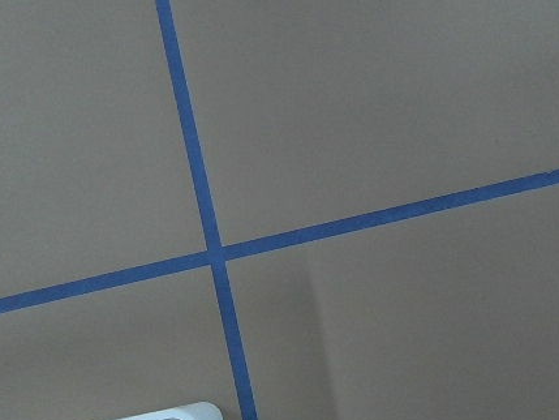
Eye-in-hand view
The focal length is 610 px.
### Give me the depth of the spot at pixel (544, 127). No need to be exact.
About 409 mm.

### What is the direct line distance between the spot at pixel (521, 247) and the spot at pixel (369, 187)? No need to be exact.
Best guess: 110 mm.

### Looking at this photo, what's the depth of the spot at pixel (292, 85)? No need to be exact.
The depth is 429 mm.

